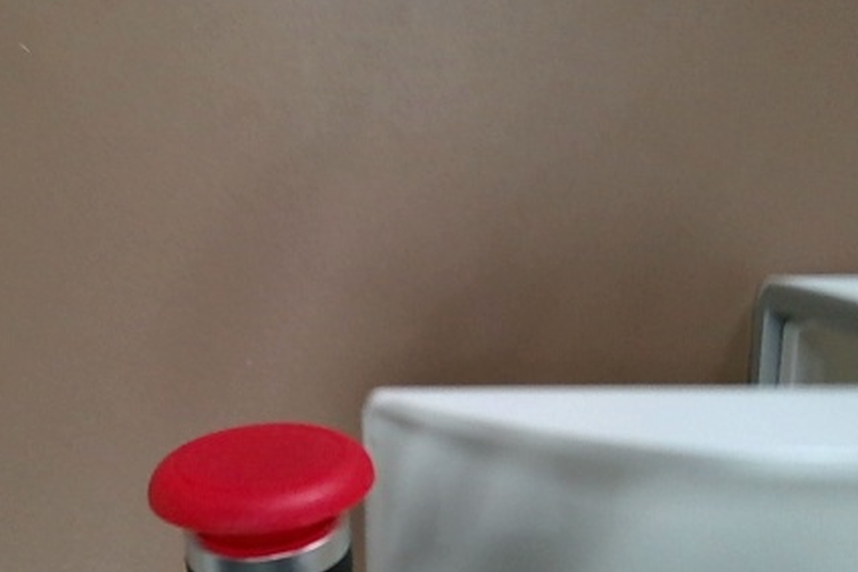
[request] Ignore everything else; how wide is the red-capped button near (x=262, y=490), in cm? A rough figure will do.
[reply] 4 cm
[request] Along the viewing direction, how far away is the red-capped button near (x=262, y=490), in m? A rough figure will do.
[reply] 0.13 m
